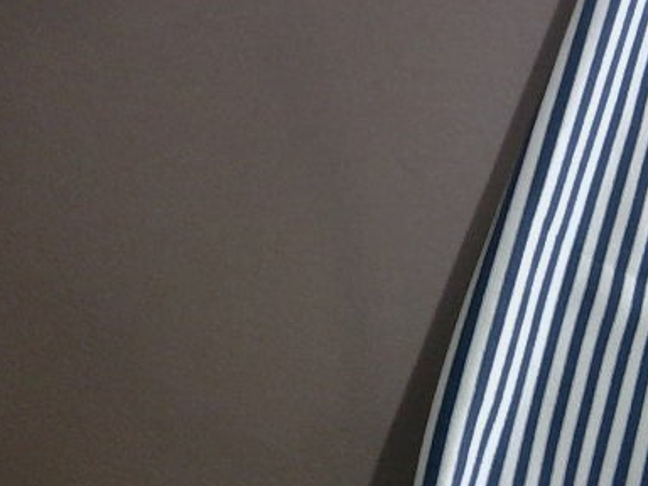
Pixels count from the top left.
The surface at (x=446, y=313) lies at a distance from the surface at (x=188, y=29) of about 88 mm.
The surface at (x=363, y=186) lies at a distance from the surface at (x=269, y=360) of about 46 mm.
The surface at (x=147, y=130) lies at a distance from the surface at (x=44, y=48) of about 28 mm.
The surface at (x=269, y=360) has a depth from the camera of 173 mm.
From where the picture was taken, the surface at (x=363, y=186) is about 186 mm away.
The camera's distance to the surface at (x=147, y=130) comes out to 178 mm.
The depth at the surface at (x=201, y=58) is 184 mm.
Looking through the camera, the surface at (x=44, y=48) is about 177 mm away.
